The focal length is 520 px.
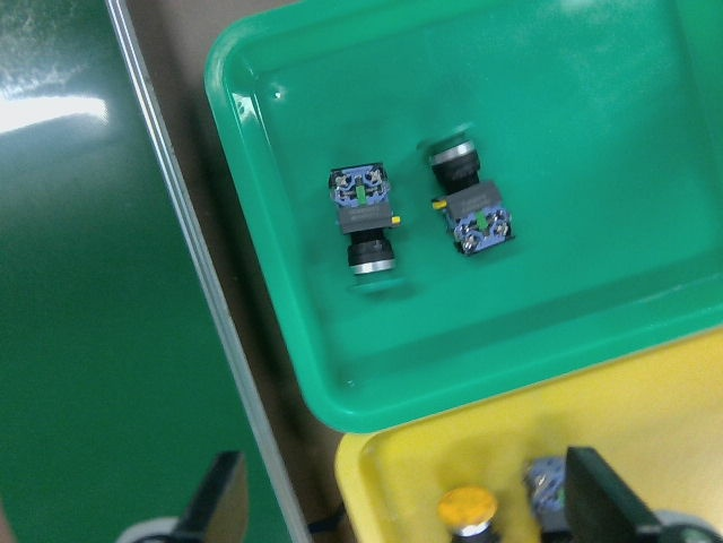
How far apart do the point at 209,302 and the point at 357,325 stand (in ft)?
0.354

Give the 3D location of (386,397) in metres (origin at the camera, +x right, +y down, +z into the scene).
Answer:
(0.012, 0.083, 0.335)

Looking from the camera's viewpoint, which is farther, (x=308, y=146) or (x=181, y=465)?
(x=308, y=146)

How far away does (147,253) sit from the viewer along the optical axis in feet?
0.899

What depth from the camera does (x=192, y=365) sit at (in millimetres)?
280

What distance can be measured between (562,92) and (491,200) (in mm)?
94

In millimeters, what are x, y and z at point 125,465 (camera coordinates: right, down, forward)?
(-132, 108, 284)

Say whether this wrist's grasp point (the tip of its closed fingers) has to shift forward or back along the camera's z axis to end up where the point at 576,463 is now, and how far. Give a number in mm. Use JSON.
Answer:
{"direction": "back", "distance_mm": 24}

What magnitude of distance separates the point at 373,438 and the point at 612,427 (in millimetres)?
170

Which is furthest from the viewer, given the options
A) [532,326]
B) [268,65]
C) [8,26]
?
[532,326]

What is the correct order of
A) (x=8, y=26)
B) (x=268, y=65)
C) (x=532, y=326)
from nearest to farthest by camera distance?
1. (x=8, y=26)
2. (x=268, y=65)
3. (x=532, y=326)

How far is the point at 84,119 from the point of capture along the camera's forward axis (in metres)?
0.267

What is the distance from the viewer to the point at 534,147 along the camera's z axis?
1.130 feet

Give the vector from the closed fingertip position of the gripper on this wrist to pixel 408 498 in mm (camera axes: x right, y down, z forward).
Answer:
(17, 101, 205)

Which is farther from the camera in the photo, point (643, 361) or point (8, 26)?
point (643, 361)

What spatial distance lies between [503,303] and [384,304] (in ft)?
0.263

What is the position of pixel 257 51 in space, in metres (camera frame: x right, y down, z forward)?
(-0.067, -0.131, 0.316)

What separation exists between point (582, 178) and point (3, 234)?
34.4 centimetres

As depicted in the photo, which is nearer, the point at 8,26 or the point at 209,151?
the point at 8,26

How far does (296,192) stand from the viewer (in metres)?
0.341

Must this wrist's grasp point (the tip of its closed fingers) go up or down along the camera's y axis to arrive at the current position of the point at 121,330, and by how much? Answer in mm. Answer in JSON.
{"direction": "up", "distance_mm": 27}

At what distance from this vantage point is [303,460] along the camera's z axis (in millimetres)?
361

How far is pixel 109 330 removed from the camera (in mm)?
277

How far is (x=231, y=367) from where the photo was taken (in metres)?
0.281

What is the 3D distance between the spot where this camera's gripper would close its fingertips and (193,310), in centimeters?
16.1

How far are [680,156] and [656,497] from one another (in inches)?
9.40

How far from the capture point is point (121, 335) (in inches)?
10.93
